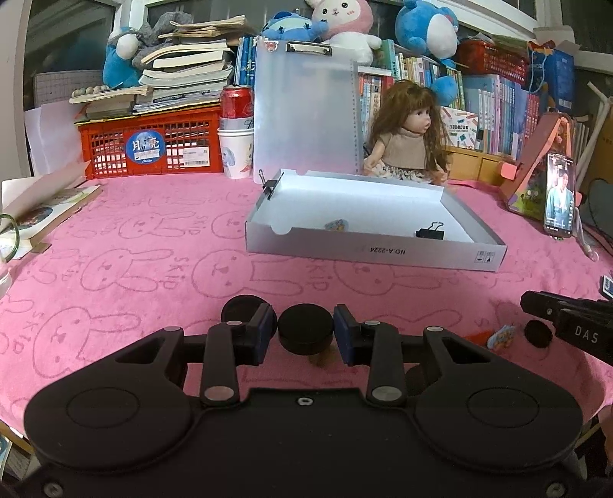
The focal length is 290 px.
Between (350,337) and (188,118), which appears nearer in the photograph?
(350,337)

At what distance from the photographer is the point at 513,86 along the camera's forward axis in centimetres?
56.0

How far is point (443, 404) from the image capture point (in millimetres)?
51

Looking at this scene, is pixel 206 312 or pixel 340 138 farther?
pixel 340 138

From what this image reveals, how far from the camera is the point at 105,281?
23.5cm

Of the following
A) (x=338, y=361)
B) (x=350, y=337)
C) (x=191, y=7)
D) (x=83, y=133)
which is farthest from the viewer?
(x=191, y=7)

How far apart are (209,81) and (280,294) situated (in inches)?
18.67

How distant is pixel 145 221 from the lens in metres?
0.357

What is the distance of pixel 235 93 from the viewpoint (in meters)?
0.460

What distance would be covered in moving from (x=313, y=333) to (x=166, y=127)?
1.879 ft

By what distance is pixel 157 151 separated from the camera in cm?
55.6

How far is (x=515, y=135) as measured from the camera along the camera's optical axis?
0.630 metres

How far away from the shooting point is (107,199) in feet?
1.404

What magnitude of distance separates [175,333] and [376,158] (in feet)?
1.796

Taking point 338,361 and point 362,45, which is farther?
point 362,45

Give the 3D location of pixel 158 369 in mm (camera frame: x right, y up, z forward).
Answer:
(-39, -34, 64)

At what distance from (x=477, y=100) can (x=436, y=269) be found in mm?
577

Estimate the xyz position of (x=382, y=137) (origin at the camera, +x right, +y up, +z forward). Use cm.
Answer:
(16.0, 21.4, 54.9)

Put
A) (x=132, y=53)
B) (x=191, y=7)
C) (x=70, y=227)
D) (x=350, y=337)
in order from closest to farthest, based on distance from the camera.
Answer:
(x=350, y=337), (x=70, y=227), (x=132, y=53), (x=191, y=7)

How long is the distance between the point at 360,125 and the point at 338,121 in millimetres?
49

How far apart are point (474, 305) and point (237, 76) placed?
0.582 m

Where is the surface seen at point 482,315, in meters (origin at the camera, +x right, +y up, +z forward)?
(0.167, -0.070, 0.225)

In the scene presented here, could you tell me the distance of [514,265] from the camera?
0.308 meters
